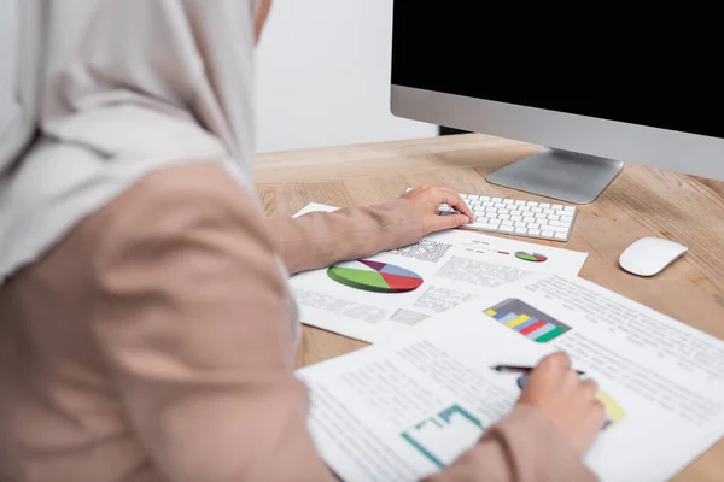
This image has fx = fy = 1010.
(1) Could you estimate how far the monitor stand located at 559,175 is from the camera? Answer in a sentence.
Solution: Measured from the camera, the monitor stand located at 559,175 is 64.1 in away.
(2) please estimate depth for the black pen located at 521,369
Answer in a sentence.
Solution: From the lens, the black pen located at 521,369 is about 43.6 in away.
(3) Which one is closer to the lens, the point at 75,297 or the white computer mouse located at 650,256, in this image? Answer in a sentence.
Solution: Measured from the camera, the closer of the point at 75,297 and the white computer mouse located at 650,256 is the point at 75,297.
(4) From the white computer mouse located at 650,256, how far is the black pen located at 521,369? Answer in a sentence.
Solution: From the white computer mouse located at 650,256 to the black pen located at 521,369 it is 12.6 in.
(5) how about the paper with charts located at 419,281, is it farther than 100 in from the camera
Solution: no
